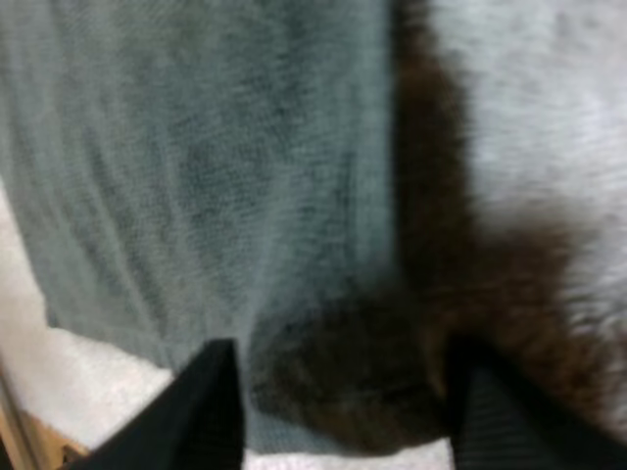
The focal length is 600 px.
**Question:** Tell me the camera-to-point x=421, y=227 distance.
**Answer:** 111 millimeters

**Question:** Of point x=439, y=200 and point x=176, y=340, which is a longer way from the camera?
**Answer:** point x=176, y=340

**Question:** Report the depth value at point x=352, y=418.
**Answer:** 129 millimeters

